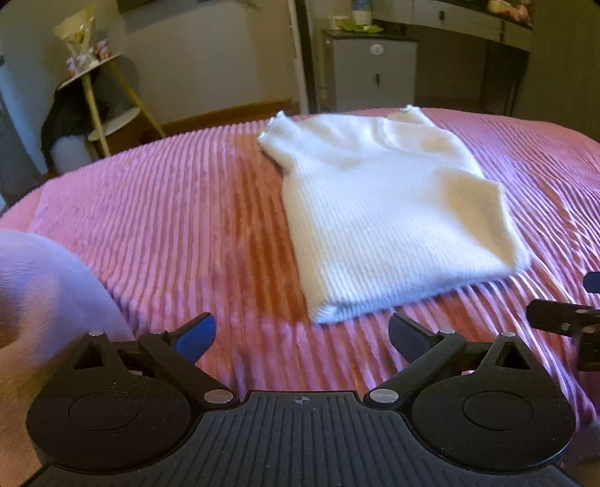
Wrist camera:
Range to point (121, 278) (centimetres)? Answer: Maybe 21.3 centimetres.
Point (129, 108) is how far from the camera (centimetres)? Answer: Point (129, 108) sits about 139.4 centimetres away.
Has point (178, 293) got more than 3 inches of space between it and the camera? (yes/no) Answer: Yes
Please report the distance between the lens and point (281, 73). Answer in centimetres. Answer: It's 144.2 centimetres away.
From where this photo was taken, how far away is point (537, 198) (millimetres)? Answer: 254 millimetres, roughly.
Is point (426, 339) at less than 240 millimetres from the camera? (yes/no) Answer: Yes
